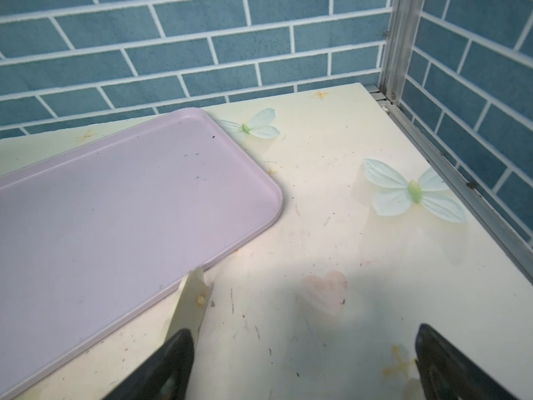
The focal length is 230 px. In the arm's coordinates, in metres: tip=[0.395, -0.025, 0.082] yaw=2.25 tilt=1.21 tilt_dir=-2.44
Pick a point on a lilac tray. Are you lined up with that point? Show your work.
Lilac tray: at (96, 225)
Going straight down, the gripper lands at: (306, 371)
Gap right in the picture: about -0.210 m
Gap up in the picture: about 0.119 m
Picture right, in the arm's axes = (cos(yaw), sin(yaw)) = (cos(2.25), sin(2.25)) = (-0.628, 0.778)
Picture up, in the arm's axes = (-sin(yaw), cos(yaw)) = (-0.778, -0.628)
Move = gap right * picture right + gap up * picture up = -0.210 * (-0.628, 0.778) + 0.119 * (-0.778, -0.628) = (0.039, -0.238) m
Target = tip + move = (0.395, -0.025) + (0.039, -0.238) = (0.434, -0.263) m
Distance to move = sqrt(0.039^2 + (-0.238)^2) = 0.241 m
Lined up (within 0.02 m)? 0.241 >= 0.02, so no
